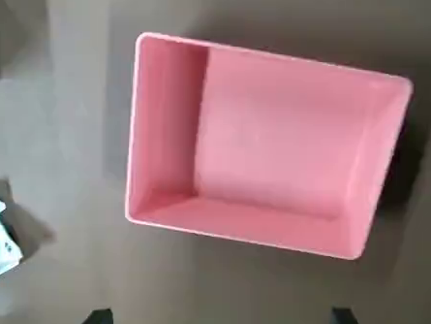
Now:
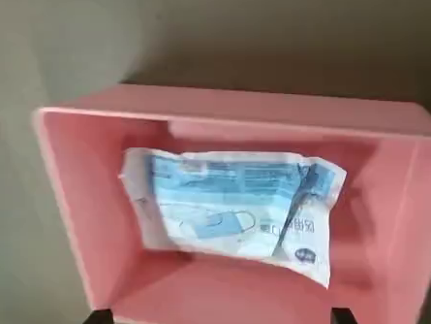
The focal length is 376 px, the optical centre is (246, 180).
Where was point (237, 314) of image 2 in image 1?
[240, 226]
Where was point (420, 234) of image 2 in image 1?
[376, 155]
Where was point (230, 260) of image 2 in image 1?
[227, 197]
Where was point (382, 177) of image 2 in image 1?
[347, 129]
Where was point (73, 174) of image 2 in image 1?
[141, 92]
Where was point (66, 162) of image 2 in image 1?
[140, 81]
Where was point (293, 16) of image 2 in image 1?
[304, 14]
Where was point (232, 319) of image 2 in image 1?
[237, 228]
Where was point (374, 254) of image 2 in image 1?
[337, 191]
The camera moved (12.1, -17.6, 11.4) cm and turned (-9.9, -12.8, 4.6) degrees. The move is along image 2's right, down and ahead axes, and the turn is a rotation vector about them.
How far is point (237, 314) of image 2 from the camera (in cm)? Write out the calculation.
Match in image 1: (240, 226)
Lens distortion: small
Without the rotation = (240, 226) rotated by (9.9, 12.8, -4.6) degrees = (326, 158)
Disparity in y = 158 - 314 = -156 px
Pixels from centre = 158 - 180 = -22 px
Depth = (focal length * move down - pixels from centre * move ahead) / disparity = (376 * (-17.6) - (-22) * 11.4) / (-156) = (-6617.6 - (-250.8)) / (-156) = -6366.8 / (-156) = 40.8 cm
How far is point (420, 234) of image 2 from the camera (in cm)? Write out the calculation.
Match in image 1: (376, 155)
Lens distortion: small
Without the rotation = (376, 155) rotated by (9.9, 12.8, -4.6) degrees = (480, 66)
Disparity in y = 66 - 234 = -168 px
Pixels from centre = 66 - 180 = -114 px
Depth = (focal length * move down - pixels from centre * move ahead) / disparity = (376 * (-17.6) - (-114) * 11.4) / (-168) = (-6617.6 - (-1299.6)) / (-168) = -5318 / (-168) = 31.7 cm
